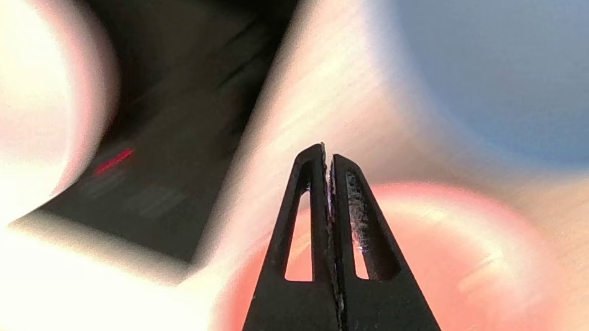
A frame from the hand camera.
the grey-blue plate at (531, 41) camera range ... 224 millimeters
distance from camera to the tabletop at (314, 74) ... 225 millimeters
range to the spot at (240, 178) ... 239 millimeters
straight-line distance the spot at (101, 164) to the grey-blue plate at (531, 41) ... 251 millimeters
distance from camera to the salmon-pink plate at (445, 272) ... 267 millimeters
